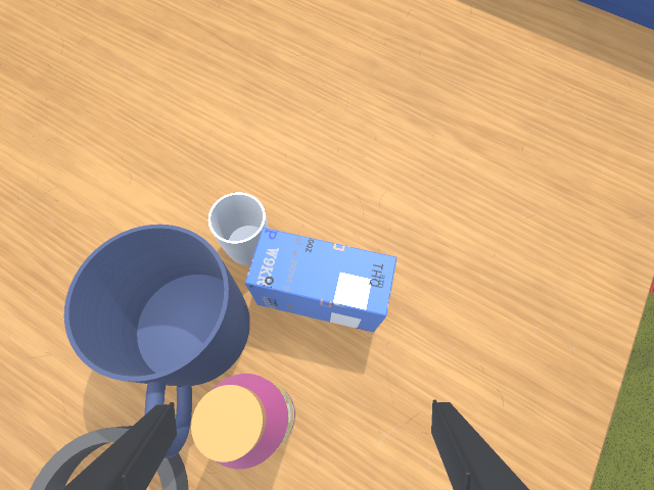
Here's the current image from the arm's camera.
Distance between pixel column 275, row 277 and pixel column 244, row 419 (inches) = 4.2
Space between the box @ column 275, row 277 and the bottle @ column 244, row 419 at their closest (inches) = 2.1
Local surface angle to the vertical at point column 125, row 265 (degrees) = 0
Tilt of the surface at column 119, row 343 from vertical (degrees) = 1
